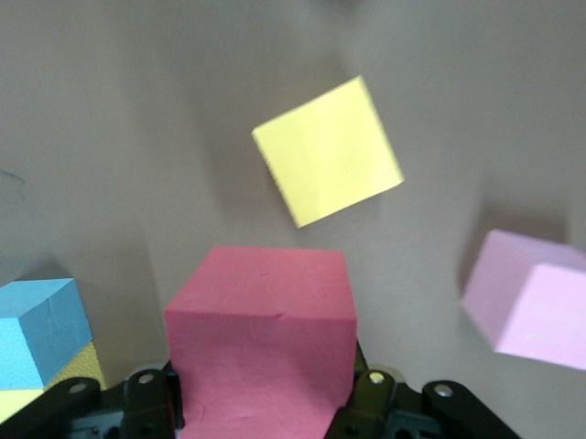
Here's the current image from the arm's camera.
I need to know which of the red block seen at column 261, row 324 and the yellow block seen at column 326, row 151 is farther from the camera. The yellow block
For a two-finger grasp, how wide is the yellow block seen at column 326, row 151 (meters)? 0.063 m
